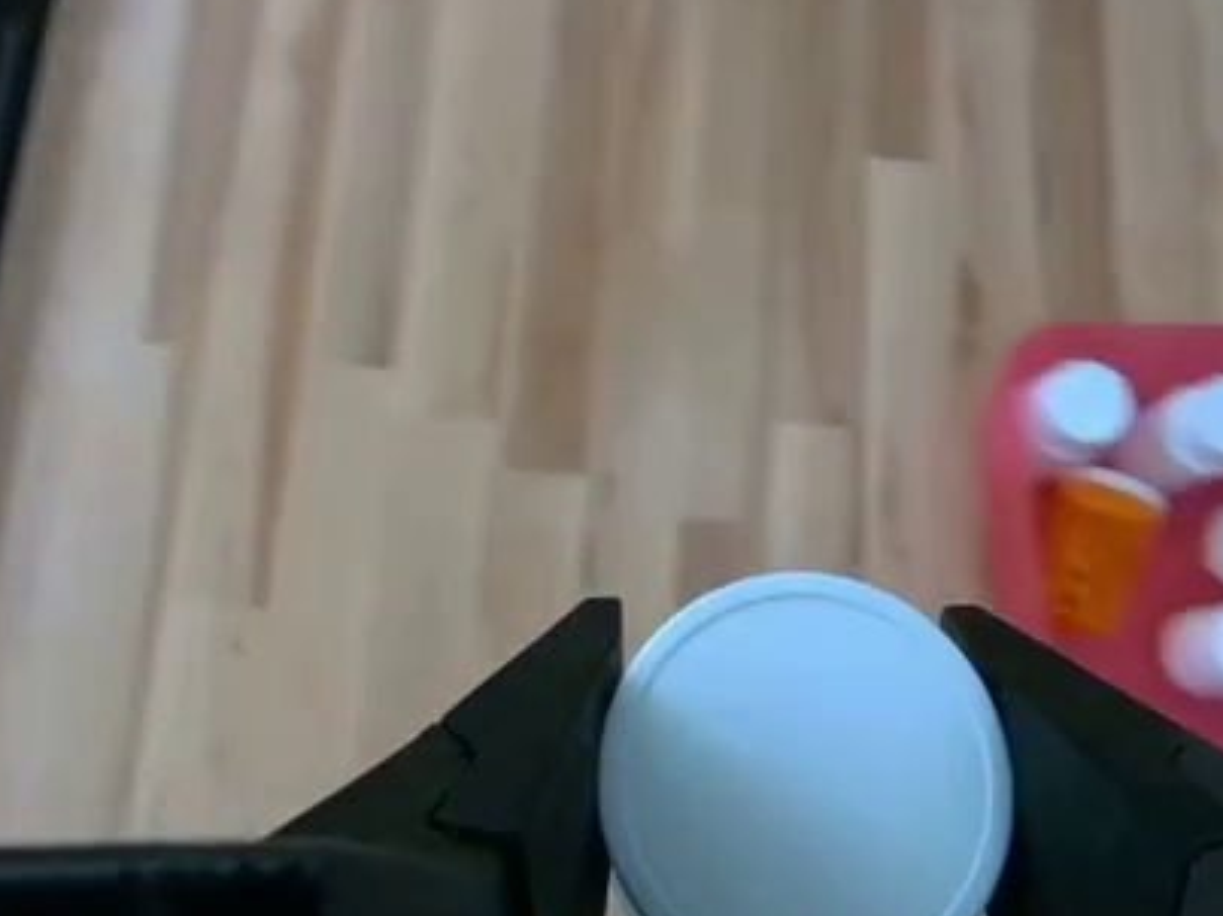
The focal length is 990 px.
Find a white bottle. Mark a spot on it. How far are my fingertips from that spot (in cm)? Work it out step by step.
Where the fingertips would meet: at (798, 660), depth ≈ 11.0 cm
White bottle: at (1209, 429), depth ≈ 41.0 cm
Ahead = object depth - fingertip depth = 41.0 - 11.0 = 30.0 cm
Right of the fingertips ≈ 20.0 cm
Down from the fingertips ≈ -4.4 cm
Total distance = √(ahead² + right² + down²) = √(30.0² + 20.0² + (-4.4)²) = 36.3 cm
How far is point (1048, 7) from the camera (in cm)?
53.4
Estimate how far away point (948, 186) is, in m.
0.50
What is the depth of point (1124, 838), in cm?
6.9
